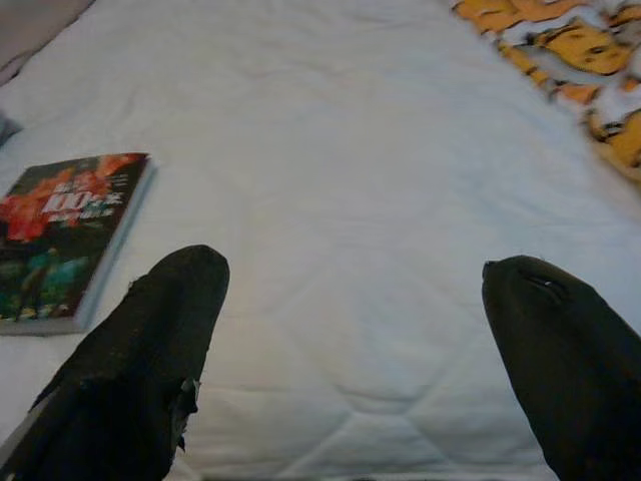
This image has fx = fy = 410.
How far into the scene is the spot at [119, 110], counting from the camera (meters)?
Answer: Somewhere near 0.558 m.
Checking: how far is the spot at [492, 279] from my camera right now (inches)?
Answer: 3.8 in from the camera.
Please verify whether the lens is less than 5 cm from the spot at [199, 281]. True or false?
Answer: false
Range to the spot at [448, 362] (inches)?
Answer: Somewhere near 11.6 in.
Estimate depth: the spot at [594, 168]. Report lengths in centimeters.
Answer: That's 38.8 cm.
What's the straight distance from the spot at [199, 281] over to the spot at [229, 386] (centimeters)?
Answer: Estimated: 23.4 cm.
